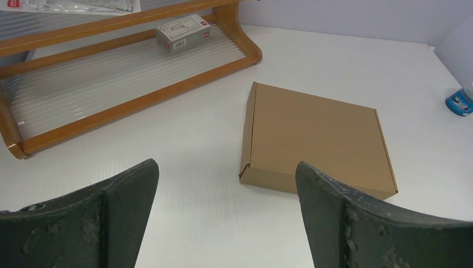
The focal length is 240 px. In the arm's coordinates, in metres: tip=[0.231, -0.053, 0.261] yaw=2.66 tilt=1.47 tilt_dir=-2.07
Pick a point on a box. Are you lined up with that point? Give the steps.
Box: at (181, 33)
Where the gripper would land, going straight down: (195, 238)
Offset right in the picture ≈ -0.075 m
Offset up in the picture ≈ 0.398 m
Picture right, in the arm's axes = (cos(yaw), sin(yaw)) = (cos(2.66), sin(2.66)) = (-0.886, 0.463)
Picture up, in the arm's axes = (-sin(yaw), cos(yaw)) = (-0.463, -0.886)
Move = offset right × picture right + offset up × picture up = -0.075 × (-0.886, 0.463) + 0.398 × (-0.463, -0.886) = (-0.118, -0.387) m
New position = tip + move = (0.231, -0.053) + (-0.118, -0.387) = (0.113, -0.440) m
Distance to move = √((-0.118)² + (-0.387)²) = 0.405 m
Lined up (within 0.02 m)? 0.405 ≥ 0.02, so no
